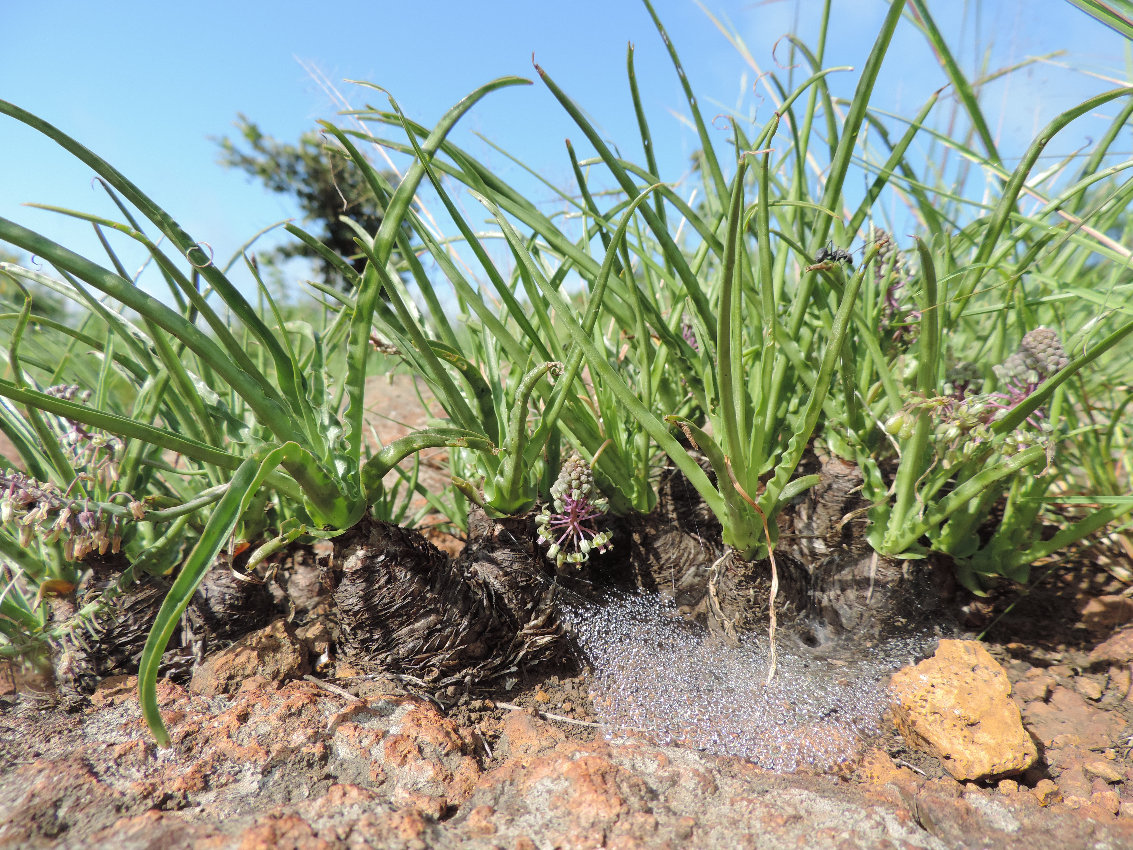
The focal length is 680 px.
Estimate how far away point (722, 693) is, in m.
0.163
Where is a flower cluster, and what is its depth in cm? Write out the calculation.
Position in the image: (989, 407)
Endpoints: (903, 439), (1069, 359)
Size in pixels = √((1069 − 903)² + (439 − 359)²) = 184 px
Actual size ≈ 4.2 cm
Depth = focal length × actual size ÷ size in pixels = 680 × 4.2 ÷ 184 = 15.5 cm
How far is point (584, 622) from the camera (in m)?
0.178
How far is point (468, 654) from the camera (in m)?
0.166
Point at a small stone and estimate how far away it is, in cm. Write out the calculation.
Position in the image: (962, 712)
Endpoints: (917, 664), (1019, 772)
Size in pixels = √((1019 − 917)² + (772 − 664)²) = 149 px
Actual size ≈ 3.2 cm
Depth = focal length × actual size ÷ size in pixels = 680 × 3.2 ÷ 149 = 14.6 cm
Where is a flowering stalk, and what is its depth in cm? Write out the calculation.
Position in the image: (573, 516)
Endpoints: (570, 562), (577, 456)
Size in pixels = √((577 − 570)² + (562 − 456)²) = 106 px
Actual size ≈ 2.6 cm
Depth = focal length × actual size ÷ size in pixels = 680 × 2.6 ÷ 106 = 16.7 cm
